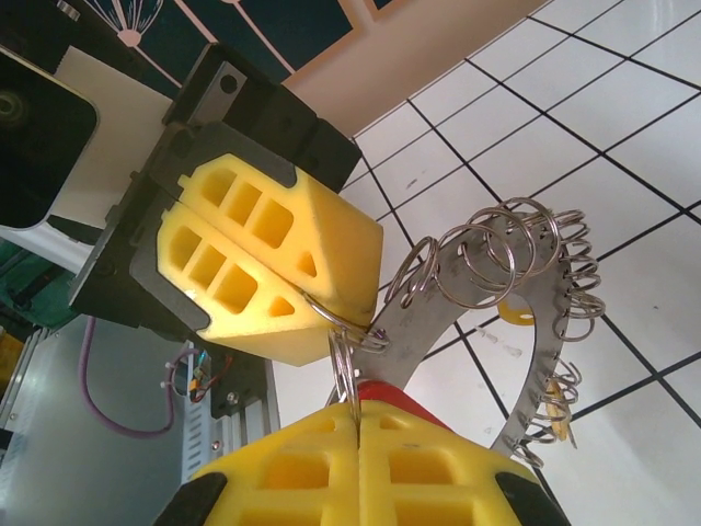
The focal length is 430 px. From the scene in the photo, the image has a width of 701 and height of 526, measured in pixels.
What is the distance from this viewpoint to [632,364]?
0.297 m

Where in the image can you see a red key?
(386, 392)

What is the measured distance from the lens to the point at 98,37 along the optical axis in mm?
175

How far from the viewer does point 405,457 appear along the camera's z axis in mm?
70

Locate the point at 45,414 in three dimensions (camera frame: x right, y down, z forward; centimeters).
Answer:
(-48.5, 23.4, 68.1)

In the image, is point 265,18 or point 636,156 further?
point 265,18

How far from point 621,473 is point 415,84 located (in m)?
0.577

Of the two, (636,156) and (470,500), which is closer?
(470,500)

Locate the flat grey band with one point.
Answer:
[422, 329]

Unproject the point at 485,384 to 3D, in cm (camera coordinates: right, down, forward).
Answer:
(10.8, 9.3, 34.3)

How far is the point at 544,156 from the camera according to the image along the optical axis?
44.7cm

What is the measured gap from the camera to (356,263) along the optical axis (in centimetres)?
10.6

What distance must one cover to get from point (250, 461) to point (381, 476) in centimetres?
2.1

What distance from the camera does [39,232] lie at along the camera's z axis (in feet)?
1.236

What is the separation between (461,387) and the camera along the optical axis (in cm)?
35.2

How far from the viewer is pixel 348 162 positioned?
17.6 centimetres

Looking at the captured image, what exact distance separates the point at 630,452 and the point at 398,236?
0.296 meters

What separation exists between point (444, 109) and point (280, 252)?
54.8 cm

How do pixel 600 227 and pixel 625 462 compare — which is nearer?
pixel 625 462
